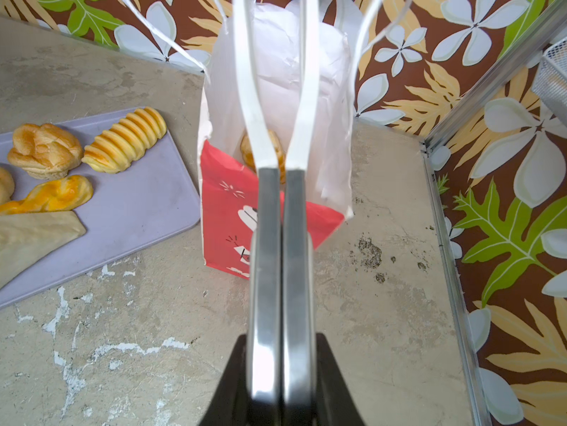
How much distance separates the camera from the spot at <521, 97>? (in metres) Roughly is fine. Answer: Depth: 0.47 m.
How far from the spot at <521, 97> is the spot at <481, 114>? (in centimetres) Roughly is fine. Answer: Around 8 cm.
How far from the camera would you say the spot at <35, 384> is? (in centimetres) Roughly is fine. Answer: 27 cm.
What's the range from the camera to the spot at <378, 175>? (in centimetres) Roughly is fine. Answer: The depth is 55 cm.
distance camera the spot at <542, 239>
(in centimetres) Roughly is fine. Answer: I'd estimate 39 cm.
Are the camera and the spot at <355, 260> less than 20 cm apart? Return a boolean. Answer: False
